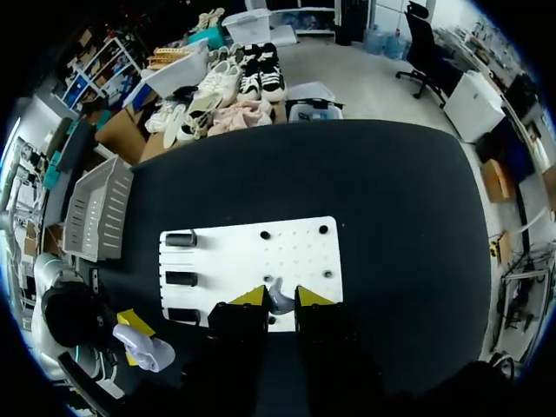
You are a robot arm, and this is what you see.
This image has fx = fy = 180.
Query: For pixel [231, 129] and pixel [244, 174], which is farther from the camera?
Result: pixel [231, 129]
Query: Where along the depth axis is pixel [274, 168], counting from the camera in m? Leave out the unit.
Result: 0.294
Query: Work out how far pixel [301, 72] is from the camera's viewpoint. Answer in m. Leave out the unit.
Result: 1.433
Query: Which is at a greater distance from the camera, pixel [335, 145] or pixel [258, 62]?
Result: pixel [258, 62]
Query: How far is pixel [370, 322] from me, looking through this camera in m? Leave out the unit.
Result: 0.215
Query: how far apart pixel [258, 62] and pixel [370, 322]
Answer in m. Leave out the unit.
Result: 1.018
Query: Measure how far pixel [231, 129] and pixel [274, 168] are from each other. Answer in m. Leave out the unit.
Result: 0.362
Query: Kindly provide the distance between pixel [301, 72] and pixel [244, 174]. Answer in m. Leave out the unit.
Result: 1.832
